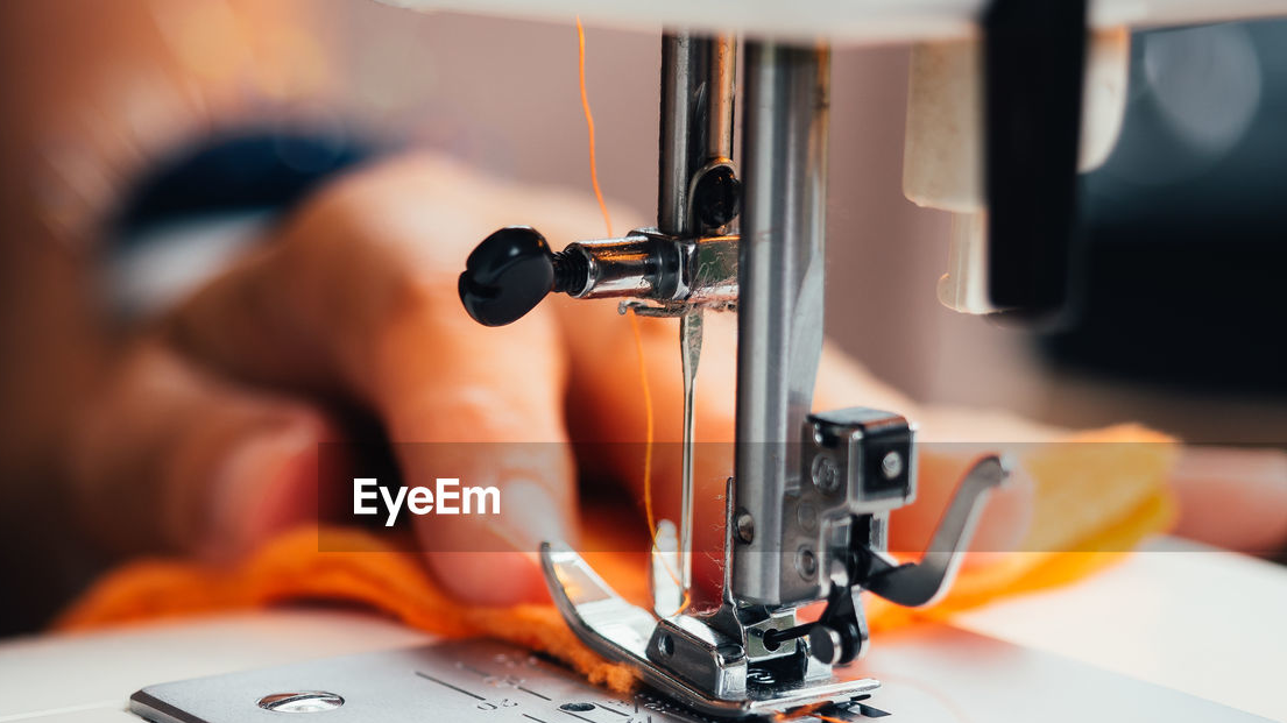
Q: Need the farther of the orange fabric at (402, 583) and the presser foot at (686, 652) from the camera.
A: The orange fabric
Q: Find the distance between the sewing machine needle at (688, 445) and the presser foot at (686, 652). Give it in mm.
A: 18 millimetres
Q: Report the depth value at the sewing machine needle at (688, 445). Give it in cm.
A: 19.7 centimetres
